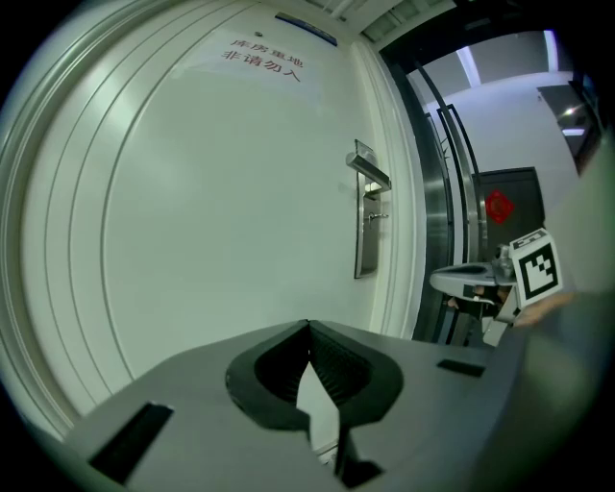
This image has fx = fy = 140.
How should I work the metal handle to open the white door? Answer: Grip the lever and press down
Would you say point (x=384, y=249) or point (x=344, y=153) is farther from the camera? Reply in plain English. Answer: Point (x=384, y=249) lies farther out.
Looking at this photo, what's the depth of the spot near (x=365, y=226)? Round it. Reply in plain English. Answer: Somewhere near 30 centimetres.
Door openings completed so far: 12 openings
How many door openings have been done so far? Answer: 12 openings
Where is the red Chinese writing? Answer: The red writing is on the upper part of the white door.
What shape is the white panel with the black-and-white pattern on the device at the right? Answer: It is roughly square, like a printed marker.
